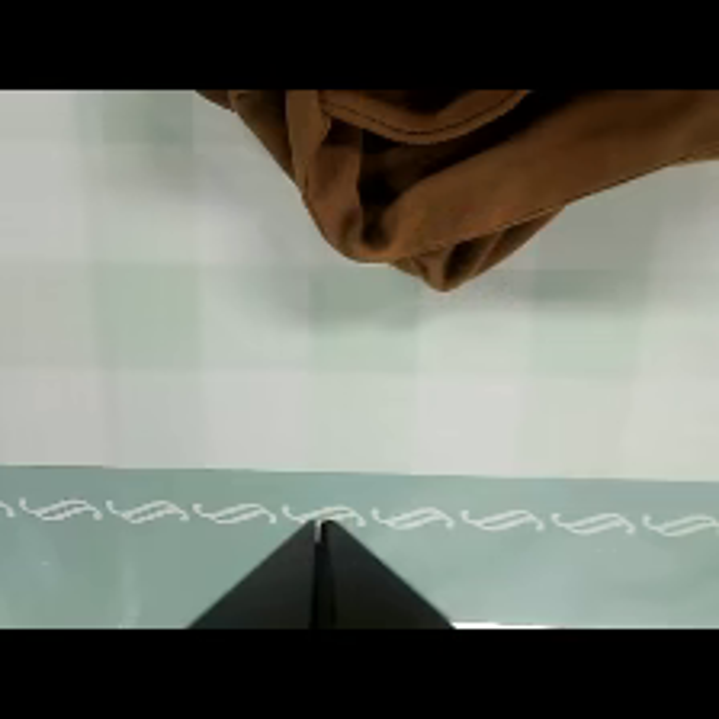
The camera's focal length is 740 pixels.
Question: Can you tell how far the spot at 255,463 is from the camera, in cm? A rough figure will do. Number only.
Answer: 30

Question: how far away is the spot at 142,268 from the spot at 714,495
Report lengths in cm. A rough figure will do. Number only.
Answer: 24

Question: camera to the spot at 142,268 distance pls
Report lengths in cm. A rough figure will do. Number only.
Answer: 27

